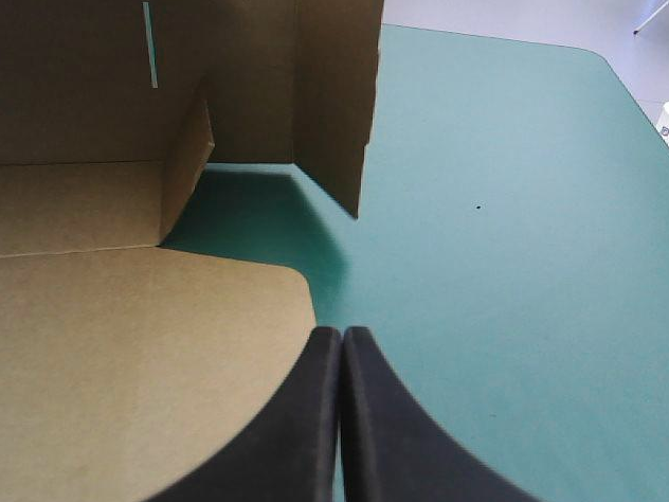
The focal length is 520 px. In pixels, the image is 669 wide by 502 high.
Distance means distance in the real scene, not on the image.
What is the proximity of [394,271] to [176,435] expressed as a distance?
0.18 meters

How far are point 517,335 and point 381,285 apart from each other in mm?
92

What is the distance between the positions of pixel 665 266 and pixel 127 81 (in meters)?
0.42

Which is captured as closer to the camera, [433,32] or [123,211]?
[123,211]

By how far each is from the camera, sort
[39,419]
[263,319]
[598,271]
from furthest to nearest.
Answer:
[598,271]
[263,319]
[39,419]

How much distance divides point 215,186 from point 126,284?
0.379 ft

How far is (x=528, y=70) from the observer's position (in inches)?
25.38

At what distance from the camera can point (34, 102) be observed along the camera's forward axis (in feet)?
1.17

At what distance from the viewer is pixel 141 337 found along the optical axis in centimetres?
30.5

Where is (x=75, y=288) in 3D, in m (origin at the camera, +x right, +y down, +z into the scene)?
(-0.158, 0.023, 0.323)

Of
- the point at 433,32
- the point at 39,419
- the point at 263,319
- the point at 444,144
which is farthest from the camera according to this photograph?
the point at 433,32

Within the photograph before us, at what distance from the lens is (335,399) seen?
0.09 metres

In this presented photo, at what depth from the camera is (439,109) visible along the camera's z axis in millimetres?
547

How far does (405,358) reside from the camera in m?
0.32

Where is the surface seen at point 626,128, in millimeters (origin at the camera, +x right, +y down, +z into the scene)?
(313, -132, 561)

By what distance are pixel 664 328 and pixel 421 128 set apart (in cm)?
27.0

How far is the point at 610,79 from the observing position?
65.0 cm

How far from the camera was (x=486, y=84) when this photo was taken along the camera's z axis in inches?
23.65

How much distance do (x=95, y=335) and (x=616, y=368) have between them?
31.4 cm

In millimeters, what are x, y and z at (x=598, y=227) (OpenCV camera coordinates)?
(217, -20, 433)

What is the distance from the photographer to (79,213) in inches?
14.40

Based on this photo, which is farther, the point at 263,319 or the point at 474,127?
the point at 474,127

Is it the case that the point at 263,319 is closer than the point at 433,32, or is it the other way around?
the point at 263,319
